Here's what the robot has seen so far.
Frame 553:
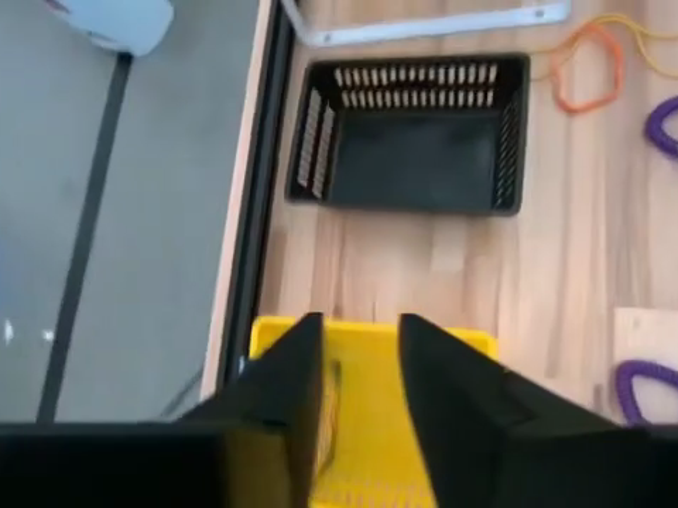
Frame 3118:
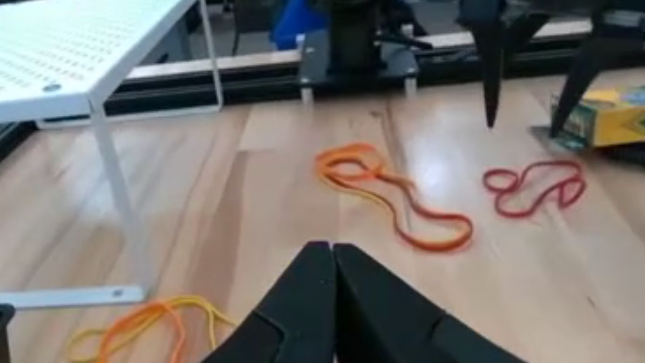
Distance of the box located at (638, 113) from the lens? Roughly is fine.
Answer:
0.4m.
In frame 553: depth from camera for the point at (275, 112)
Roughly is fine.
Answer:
0.4m.
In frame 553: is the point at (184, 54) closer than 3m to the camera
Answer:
Yes.
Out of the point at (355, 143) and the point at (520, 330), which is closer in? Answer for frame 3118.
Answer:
The point at (520, 330).
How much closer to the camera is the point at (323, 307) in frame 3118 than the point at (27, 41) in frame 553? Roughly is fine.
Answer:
1.7m.
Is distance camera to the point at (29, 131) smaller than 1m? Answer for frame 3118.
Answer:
Yes.
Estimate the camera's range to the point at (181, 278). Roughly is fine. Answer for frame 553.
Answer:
1.3m.
